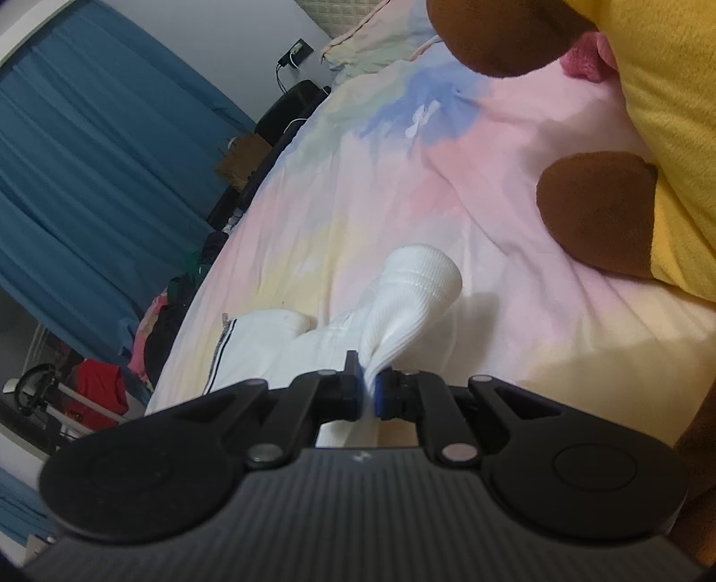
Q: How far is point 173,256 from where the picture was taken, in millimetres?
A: About 1643 millimetres.
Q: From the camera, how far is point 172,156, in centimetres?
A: About 160.3 centimetres.
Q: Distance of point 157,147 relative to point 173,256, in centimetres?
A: I'd say 66.3 centimetres.
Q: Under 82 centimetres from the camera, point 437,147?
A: yes
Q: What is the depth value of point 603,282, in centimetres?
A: 15.8 centimetres or so.
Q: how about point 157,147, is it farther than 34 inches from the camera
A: yes
